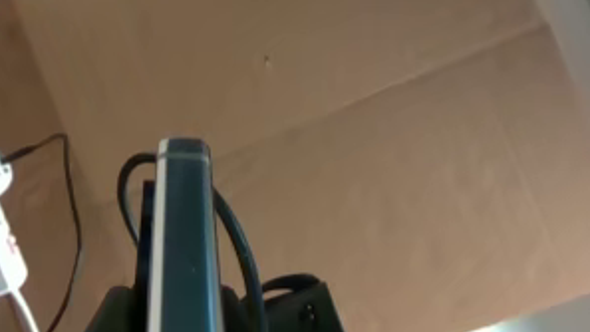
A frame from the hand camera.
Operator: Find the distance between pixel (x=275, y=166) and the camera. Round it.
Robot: 106 cm
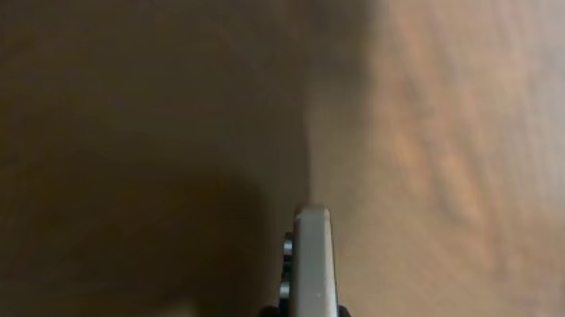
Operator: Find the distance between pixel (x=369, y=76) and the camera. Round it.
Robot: 11 cm
